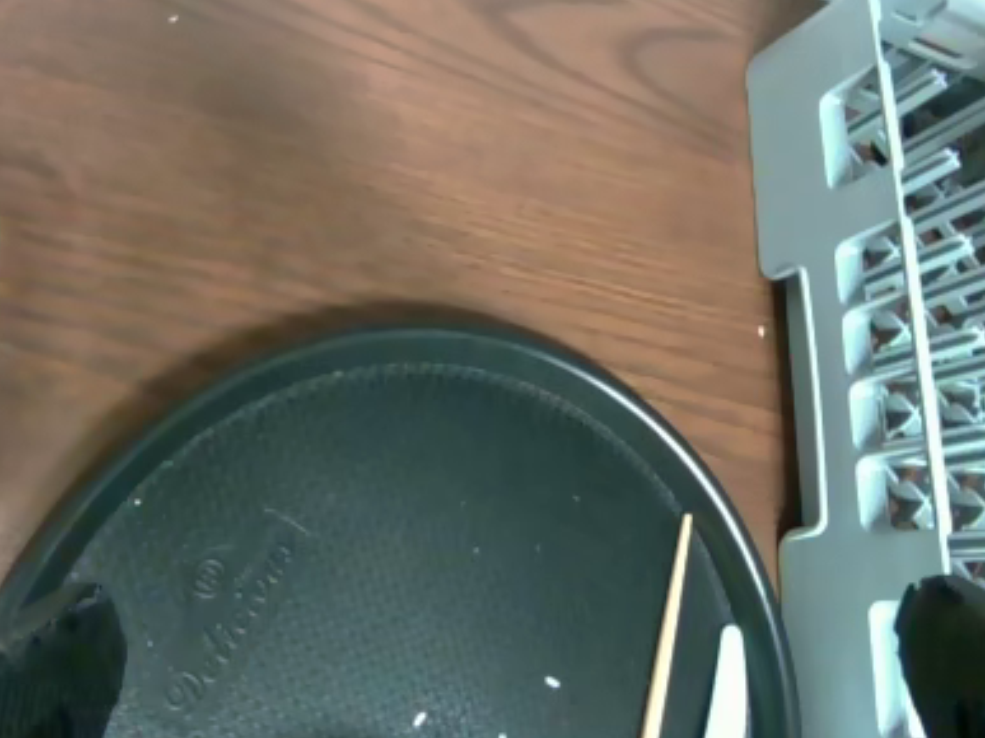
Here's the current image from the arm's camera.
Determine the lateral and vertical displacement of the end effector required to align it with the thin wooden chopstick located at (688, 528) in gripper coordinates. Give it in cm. right 8.9 / down 20.7
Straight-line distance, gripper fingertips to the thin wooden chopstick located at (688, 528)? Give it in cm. 34.9
